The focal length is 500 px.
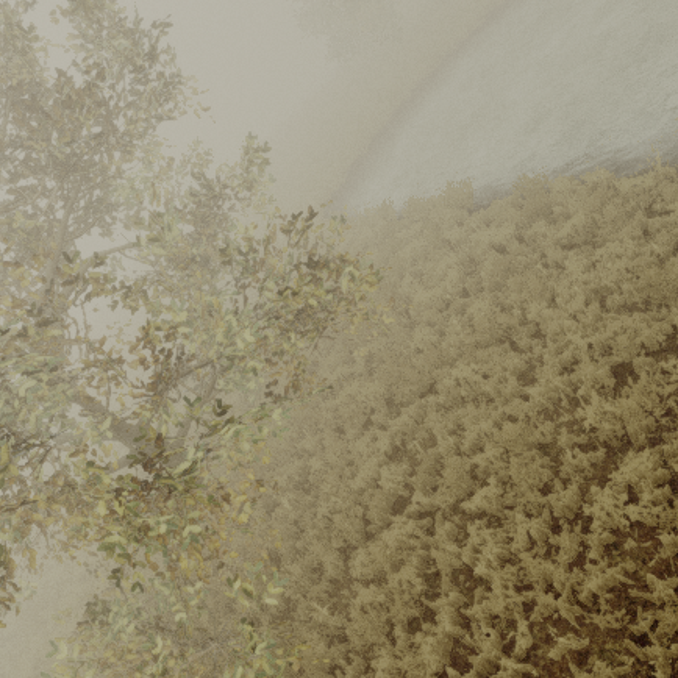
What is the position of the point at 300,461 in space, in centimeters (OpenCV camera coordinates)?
(-84, 265, 1040)

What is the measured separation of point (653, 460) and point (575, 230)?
5.24 metres

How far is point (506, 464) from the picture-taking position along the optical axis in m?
6.93

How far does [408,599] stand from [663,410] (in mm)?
4082

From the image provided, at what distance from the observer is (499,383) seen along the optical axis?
8.62 m

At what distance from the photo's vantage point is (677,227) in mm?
8535

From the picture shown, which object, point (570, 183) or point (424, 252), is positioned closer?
point (570, 183)

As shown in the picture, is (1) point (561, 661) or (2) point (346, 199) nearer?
(1) point (561, 661)

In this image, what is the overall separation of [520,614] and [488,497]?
1.67 meters

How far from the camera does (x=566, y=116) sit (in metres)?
14.3

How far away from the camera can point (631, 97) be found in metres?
12.9

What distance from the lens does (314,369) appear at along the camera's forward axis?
42.4 feet

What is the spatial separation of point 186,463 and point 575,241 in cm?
833

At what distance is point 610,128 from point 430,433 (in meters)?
8.39

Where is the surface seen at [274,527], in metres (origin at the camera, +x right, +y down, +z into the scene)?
(-1.25, 3.62, 9.11)

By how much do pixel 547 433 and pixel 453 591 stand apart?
8.44 feet

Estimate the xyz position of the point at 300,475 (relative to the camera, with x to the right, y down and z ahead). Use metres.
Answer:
(-0.84, 2.95, 10.37)

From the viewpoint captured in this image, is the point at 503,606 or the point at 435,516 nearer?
the point at 503,606

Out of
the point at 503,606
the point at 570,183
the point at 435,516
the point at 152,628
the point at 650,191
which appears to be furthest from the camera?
the point at 570,183

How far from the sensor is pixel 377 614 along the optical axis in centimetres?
683

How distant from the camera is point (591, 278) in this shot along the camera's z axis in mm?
8744

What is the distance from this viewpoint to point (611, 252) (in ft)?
29.8

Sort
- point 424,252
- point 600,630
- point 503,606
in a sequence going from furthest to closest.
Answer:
point 424,252
point 503,606
point 600,630
